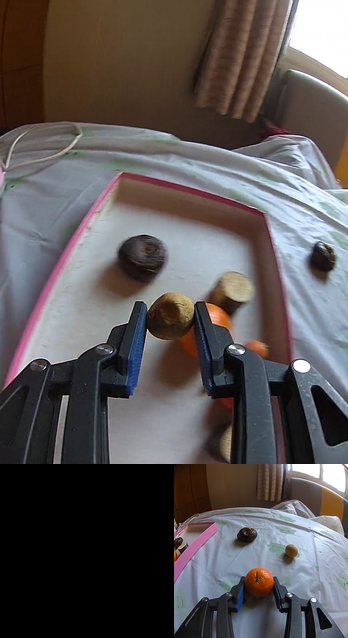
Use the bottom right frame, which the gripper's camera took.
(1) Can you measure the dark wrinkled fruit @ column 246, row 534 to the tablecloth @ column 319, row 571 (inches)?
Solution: 7.0in.
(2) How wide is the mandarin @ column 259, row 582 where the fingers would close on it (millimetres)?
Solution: 36mm.
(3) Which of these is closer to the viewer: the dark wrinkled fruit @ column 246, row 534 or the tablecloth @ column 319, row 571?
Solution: The tablecloth.
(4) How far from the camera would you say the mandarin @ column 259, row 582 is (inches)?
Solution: 3.6in.
